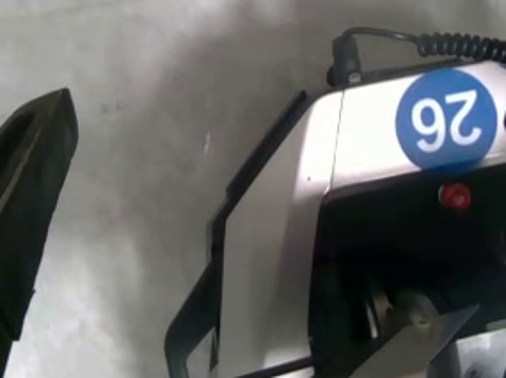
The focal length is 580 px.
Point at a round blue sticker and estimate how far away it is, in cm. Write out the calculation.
Location: (444, 112)
Opposite edges: (439, 72), (452, 165)
Span in pixels = sqrt((452 - 439)**2 + (165 - 72)**2) = 94 px
Real span ~ 8.7 cm
Depth = focal length * real span / span in pixels = 580 * 8.7 / 94 = 53.7 cm
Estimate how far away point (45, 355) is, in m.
0.760
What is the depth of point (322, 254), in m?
0.537
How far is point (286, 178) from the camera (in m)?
0.529
